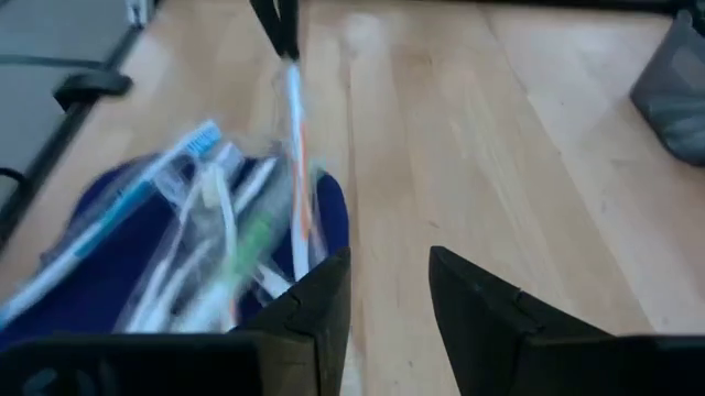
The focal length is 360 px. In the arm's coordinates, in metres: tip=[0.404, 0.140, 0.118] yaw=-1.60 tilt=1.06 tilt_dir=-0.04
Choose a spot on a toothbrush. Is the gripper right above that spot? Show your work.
Toothbrush: pixel (202, 139)
Where the gripper would land: (367, 369)
Offset right in the image ~ -0.120 m
Offset up in the image ~ 0.144 m
Image right, in the arm's axes = (cos(yaw), sin(yaw)) = (cos(-1.60), sin(-1.60)) = (-0.029, -1.000)
Image up, in the arm's axes = (-sin(yaw), cos(yaw)) = (1.000, -0.029)
Move = offset right * image right + offset up * image up = -0.120 * (-0.029, -1.000) + 0.144 * (1.000, -0.029) = (0.147, 0.116) m
Goal = tip + move = (0.404, 0.140) + (0.147, 0.116) = (0.551, 0.256) m
Length of the move = sqrt(0.147**2 + 0.116**2) = 0.187 m
Lined up (within 0.02 m)? 0.187 >= 0.02, so no
